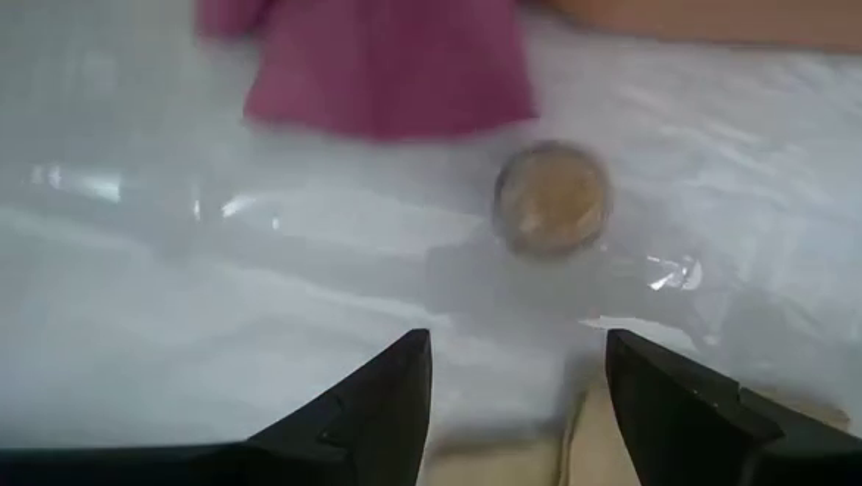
Operator: Is the small cork-topped jar leftwards compared to the claw? Return a boolean.
Robot: false
Operator: What vertical correction in the tool frame aligns the tool tip with the small cork-topped jar? Roughly is fine. Use a full sentence.
Robot: From the hand camera's perspective, the small cork-topped jar is offset from the gripper centerline by 21 mm up.
Operator: How deep is the small cork-topped jar relative to the fingertips, in the gripper's pointing direction? Roughly is fine. Use a full sentence.
Robot: Along the tool axis, the small cork-topped jar sits beyond the tool tip by 55 mm.
